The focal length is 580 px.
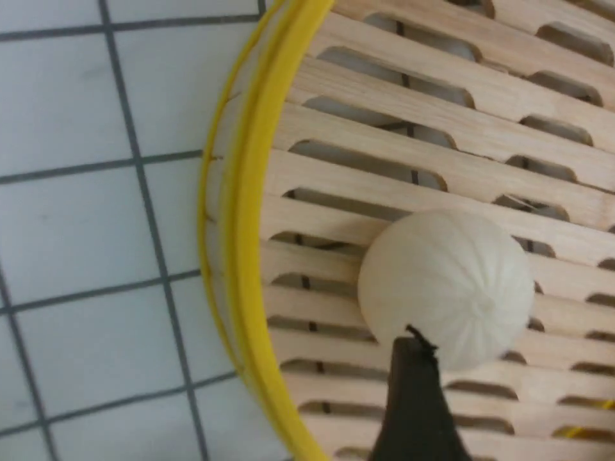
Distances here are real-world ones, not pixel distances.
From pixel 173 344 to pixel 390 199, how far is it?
0.094m

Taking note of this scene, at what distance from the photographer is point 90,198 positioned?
0.630ft

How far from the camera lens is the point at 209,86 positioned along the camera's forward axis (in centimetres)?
19.7

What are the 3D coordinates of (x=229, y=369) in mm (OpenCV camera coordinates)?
(-29, 52, 215)

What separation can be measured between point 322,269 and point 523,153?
0.272ft

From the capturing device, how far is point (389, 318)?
0.564 feet

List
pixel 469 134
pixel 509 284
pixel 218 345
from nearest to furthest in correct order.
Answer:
pixel 509 284 → pixel 469 134 → pixel 218 345

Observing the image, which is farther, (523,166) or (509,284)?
(523,166)

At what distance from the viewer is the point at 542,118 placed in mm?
201

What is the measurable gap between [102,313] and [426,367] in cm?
13.5

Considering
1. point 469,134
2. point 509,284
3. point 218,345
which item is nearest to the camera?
point 509,284

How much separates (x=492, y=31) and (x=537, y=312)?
0.099 meters

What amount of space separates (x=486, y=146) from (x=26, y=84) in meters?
0.148

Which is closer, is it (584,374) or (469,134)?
(469,134)

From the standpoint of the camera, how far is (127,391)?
206 mm

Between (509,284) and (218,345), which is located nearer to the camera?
(509,284)

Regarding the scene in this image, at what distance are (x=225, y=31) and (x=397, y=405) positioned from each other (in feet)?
0.483

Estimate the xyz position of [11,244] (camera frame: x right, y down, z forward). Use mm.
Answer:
(-95, 5, 187)

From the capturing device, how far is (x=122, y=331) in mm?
202

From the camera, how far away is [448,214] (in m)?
0.178

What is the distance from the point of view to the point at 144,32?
18.8cm

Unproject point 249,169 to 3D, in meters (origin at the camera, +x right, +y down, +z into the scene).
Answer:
(-0.014, -0.015, 0.139)

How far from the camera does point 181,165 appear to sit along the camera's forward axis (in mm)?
199
